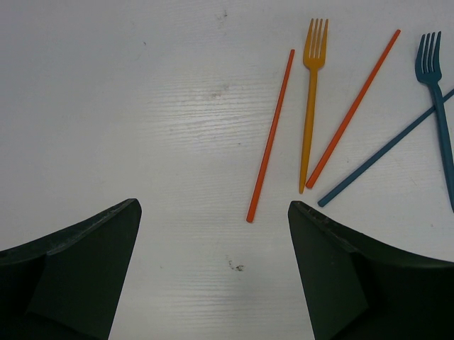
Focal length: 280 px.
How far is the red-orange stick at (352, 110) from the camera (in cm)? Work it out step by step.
Actual size ≈ 18.8 cm
Endpoints: (308, 187), (399, 30)
Size in the image = √((399 − 308)² + (187 − 30)²) = 181 px
Distance = focal length × actual size ÷ size in the image = 280 × 18.8 ÷ 181 = 29.1 cm
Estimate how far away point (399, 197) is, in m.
0.275
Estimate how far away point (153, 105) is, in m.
0.307
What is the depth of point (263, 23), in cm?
29.8
